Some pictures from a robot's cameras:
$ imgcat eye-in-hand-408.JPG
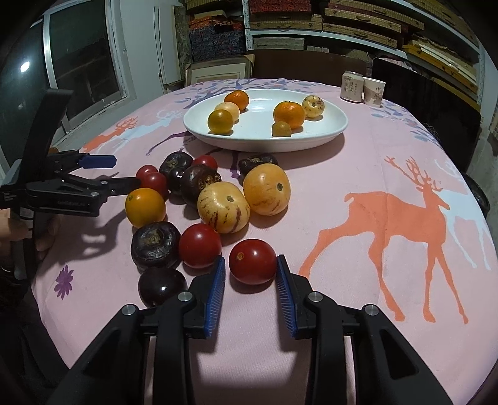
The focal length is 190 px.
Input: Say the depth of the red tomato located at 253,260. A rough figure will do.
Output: 0.11m.
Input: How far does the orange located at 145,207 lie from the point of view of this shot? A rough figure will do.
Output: 0.14m.
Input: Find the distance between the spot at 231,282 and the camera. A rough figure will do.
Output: 0.12m.
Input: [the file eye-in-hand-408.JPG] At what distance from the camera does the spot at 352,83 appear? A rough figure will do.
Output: 0.38m.
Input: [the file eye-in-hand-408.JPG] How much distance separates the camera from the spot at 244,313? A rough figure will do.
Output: 0.11m.
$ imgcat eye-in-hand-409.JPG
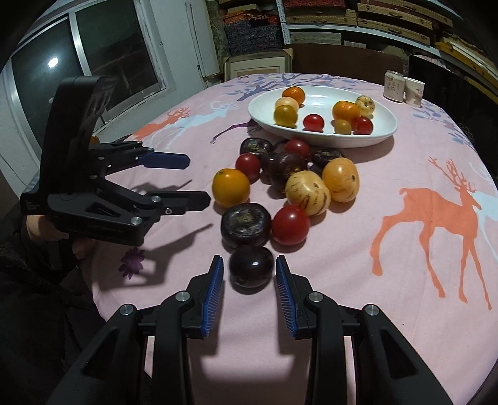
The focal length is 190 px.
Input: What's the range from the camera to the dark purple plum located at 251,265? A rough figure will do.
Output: 0.12m.
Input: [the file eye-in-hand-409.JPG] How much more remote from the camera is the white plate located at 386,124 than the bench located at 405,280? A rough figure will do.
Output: 0.12m.
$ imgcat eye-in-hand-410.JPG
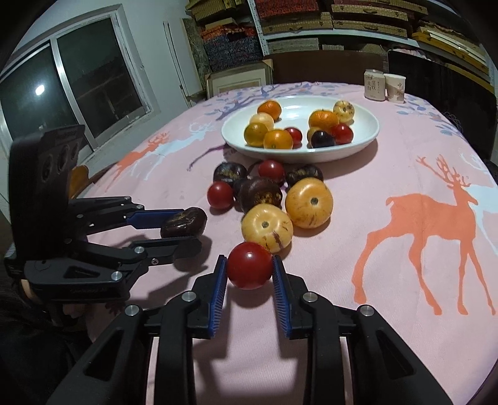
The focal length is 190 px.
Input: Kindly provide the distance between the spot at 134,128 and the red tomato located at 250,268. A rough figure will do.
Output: 1.50m.
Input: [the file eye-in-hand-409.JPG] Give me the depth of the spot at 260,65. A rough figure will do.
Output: 1.22m.
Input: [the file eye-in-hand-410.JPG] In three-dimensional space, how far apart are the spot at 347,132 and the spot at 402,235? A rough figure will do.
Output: 0.16m.
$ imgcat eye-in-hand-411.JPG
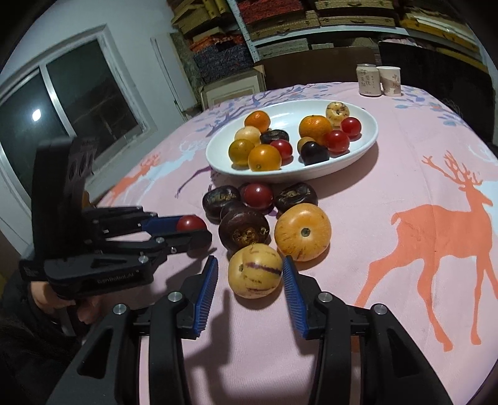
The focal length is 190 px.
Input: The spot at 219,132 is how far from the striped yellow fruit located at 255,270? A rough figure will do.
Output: 0.27m.
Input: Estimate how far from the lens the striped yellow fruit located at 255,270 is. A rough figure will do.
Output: 0.11m.
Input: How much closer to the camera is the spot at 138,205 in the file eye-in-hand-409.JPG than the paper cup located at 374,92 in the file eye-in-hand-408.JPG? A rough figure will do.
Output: 0.26m.
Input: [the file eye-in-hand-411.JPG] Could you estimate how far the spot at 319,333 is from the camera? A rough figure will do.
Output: 0.06m.
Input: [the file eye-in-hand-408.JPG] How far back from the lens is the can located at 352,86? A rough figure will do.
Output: 0.39m.
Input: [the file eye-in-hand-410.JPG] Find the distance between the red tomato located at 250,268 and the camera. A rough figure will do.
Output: 0.11m.
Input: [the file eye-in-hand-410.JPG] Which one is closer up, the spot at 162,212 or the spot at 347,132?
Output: The spot at 162,212.
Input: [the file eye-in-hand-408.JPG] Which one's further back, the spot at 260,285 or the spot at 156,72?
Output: The spot at 156,72.
